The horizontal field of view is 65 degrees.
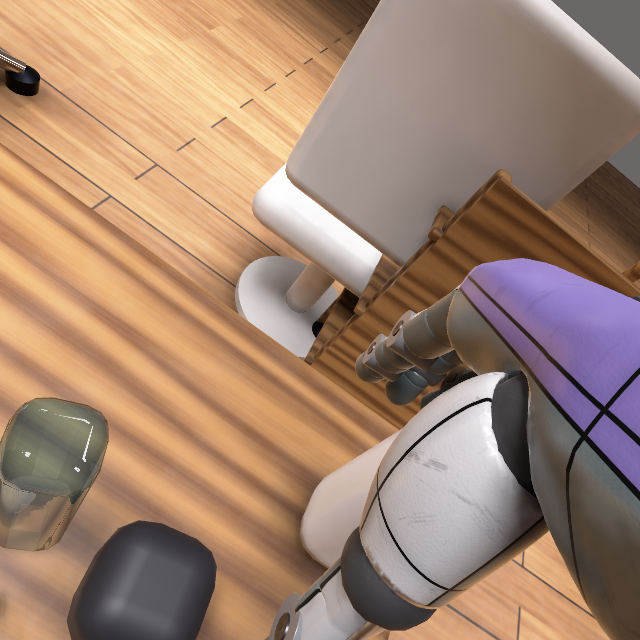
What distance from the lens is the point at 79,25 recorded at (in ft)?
6.662

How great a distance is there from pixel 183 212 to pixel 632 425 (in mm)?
1817

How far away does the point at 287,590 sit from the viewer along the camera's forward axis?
0.474m

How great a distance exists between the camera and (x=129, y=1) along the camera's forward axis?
230.3 cm

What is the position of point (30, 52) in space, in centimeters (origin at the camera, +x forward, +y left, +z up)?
(181.0, 103.7, 95.8)

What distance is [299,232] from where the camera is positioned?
122.1cm

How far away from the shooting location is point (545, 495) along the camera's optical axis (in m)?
0.072

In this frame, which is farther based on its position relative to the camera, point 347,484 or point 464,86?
point 464,86

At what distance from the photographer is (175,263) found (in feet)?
5.322

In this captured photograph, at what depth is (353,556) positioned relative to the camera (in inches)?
4.20

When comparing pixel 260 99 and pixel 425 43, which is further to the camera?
pixel 260 99

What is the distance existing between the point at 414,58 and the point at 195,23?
2069mm

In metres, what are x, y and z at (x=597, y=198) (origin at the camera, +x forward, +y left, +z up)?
(4.183, -2.297, 1.006)

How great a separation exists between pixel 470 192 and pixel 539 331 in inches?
37.35

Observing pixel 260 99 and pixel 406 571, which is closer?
pixel 406 571

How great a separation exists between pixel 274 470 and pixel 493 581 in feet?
4.460

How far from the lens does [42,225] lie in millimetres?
554

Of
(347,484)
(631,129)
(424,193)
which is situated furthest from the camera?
(424,193)

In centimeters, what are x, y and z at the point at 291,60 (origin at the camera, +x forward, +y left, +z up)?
(278.5, 15.7, 143.0)

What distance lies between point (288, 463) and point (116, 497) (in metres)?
0.177

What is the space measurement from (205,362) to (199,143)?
1663mm

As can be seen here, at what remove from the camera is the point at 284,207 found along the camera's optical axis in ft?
3.973

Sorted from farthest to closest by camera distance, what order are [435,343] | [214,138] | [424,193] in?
[214,138] → [424,193] → [435,343]
